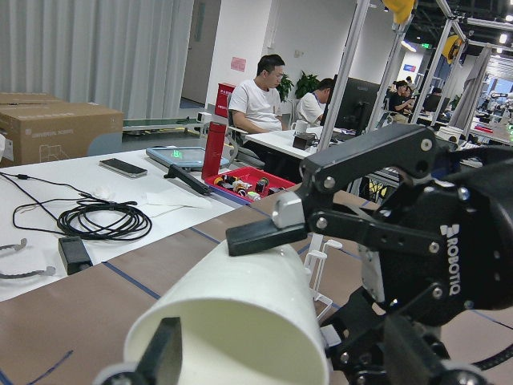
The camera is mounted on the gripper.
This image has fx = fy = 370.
[request] To grab the cup @ column 232, row 320, do I steer left or right?
[reply] Confirmed: left.
[request] Compute the distance along the gripper's forward axis from the finger tips to the cup @ column 232, row 320. No need to be exact.
[reply] Around 2 centimetres to go.
